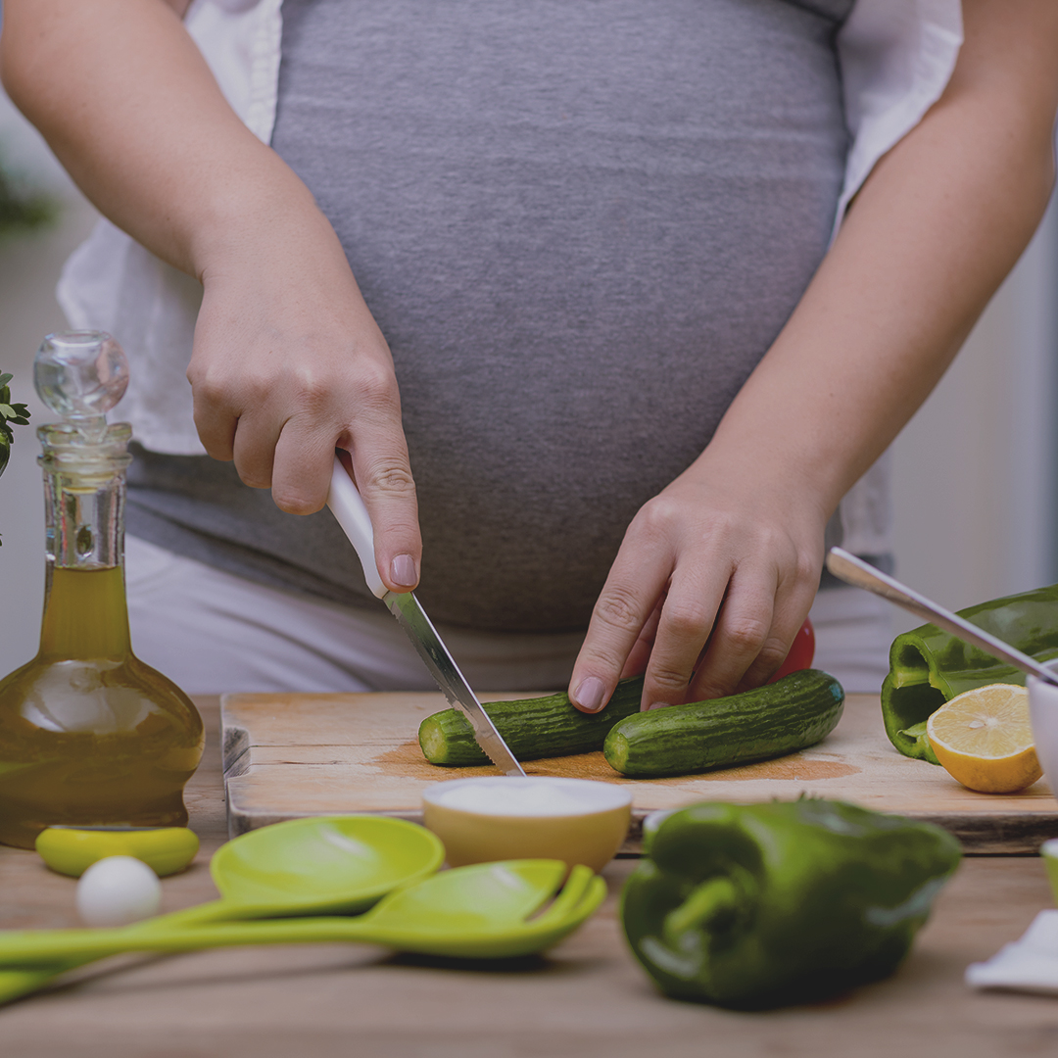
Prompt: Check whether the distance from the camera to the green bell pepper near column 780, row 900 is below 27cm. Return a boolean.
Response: False

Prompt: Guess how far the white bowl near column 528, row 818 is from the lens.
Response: I'd estimate 76.9cm.

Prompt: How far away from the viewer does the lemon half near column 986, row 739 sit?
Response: Approximately 94.5cm.

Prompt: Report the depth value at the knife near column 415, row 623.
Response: Depth: 100.0cm.

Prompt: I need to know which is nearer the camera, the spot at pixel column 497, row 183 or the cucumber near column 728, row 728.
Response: The cucumber near column 728, row 728 sits closer.

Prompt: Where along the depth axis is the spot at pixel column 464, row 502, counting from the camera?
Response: Roughly 119.1cm from the viewpoint.

